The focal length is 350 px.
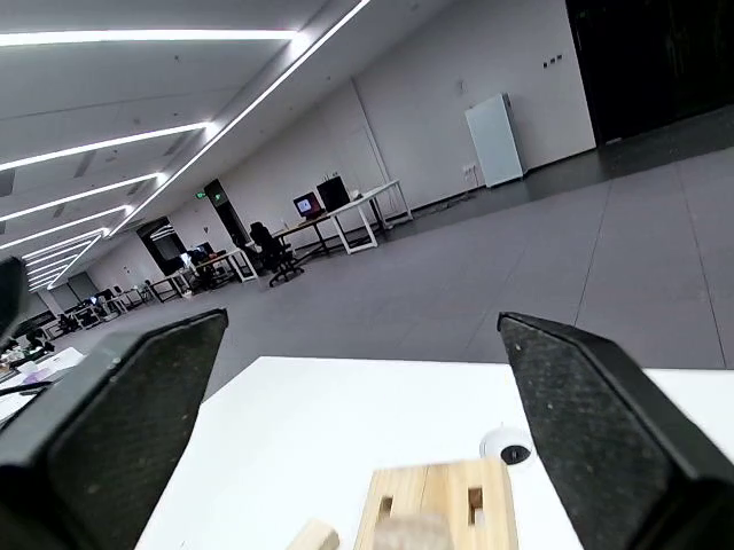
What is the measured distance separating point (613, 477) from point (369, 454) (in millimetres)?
413

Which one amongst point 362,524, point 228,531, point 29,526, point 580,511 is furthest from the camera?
point 228,531

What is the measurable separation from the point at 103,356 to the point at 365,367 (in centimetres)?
58.6

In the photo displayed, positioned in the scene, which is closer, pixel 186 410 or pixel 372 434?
pixel 186 410

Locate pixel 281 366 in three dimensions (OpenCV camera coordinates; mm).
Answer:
(-191, 160, 786)

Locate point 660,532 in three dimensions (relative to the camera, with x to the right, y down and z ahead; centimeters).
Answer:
(4.3, 3.4, 5.0)

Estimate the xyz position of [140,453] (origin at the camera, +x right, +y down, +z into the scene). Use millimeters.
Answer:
(-42, 29, 64)

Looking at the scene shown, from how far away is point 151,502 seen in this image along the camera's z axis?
0.220 feet

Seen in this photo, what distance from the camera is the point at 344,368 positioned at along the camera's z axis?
661mm

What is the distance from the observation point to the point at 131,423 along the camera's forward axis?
0.062 meters

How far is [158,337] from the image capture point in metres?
0.070

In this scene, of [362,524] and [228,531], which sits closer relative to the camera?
[362,524]

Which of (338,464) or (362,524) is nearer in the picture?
(362,524)

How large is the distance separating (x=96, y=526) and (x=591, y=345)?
9.1 cm

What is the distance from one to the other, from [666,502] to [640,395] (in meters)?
0.016

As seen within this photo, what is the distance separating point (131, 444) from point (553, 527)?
0.330 meters

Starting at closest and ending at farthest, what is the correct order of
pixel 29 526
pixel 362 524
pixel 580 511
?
1. pixel 29 526
2. pixel 580 511
3. pixel 362 524

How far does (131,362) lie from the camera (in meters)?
0.063

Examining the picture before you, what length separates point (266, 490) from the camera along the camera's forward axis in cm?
44.8

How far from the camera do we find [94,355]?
6.2 centimetres

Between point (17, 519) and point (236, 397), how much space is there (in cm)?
74.8

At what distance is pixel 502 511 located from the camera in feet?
0.927

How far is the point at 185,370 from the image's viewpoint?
0.078 metres
